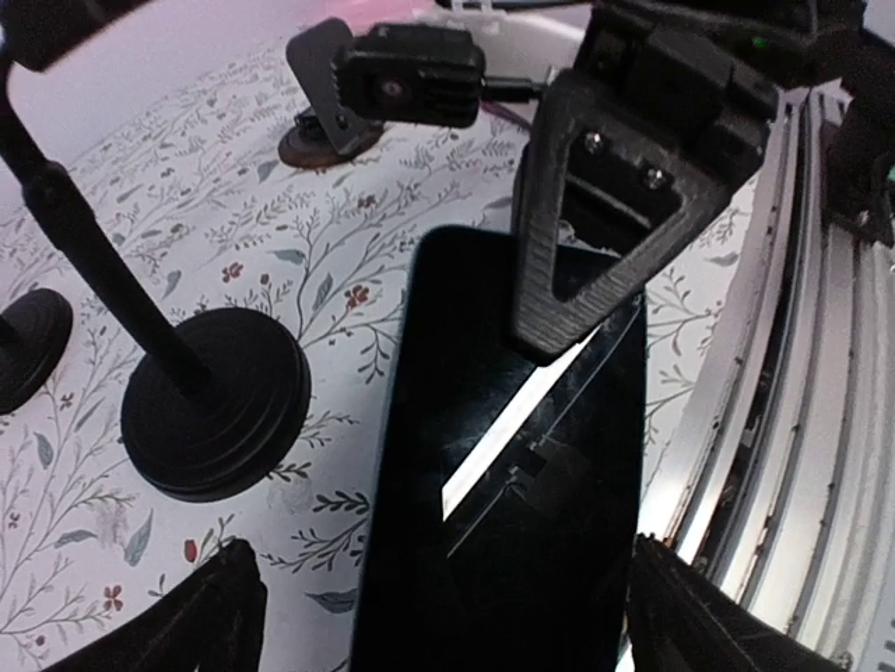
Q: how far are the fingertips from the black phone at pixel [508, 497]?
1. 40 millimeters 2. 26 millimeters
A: 2
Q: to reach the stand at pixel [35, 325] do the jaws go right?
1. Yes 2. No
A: 2
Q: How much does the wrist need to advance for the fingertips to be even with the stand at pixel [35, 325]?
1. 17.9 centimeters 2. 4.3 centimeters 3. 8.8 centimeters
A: 1
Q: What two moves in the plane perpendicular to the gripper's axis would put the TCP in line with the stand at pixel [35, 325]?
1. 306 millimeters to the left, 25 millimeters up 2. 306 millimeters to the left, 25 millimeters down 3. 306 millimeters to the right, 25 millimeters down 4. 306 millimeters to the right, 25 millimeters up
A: 2
